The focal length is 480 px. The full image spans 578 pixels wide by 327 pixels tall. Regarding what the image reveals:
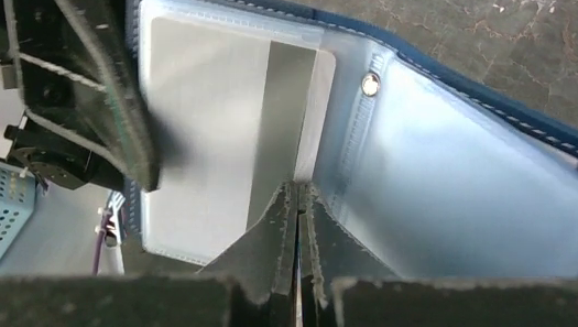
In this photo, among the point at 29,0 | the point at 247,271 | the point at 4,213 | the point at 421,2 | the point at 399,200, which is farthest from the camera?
the point at 4,213

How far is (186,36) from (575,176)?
0.331ft

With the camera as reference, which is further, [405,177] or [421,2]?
[421,2]

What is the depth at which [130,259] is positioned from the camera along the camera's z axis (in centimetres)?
51.2

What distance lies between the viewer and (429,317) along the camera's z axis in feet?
0.107

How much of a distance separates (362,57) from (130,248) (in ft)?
1.494

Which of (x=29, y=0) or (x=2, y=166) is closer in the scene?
(x=29, y=0)

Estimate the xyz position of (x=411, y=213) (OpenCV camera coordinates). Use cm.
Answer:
(3.2, 1.3, 12.5)

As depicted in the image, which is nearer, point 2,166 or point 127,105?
point 127,105

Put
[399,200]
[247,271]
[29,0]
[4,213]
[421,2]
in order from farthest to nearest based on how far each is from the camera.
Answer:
[4,213] > [421,2] > [29,0] > [399,200] > [247,271]

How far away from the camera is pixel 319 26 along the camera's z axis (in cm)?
11.9

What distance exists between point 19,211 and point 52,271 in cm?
18.7

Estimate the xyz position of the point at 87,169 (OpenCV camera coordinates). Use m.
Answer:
(-0.198, 0.005, 0.475)

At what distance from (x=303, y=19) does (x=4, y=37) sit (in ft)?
0.749

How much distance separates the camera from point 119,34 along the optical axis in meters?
0.147

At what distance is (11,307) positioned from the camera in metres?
0.034

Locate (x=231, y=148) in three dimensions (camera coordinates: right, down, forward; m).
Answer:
(-0.017, -0.005, 0.142)

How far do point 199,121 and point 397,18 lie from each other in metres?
0.253

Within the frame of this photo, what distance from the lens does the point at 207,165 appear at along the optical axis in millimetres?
147

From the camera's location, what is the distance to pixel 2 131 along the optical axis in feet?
1.376

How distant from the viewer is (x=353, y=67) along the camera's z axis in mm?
122

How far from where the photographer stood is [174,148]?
5.81 inches

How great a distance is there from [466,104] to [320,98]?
1.48 inches
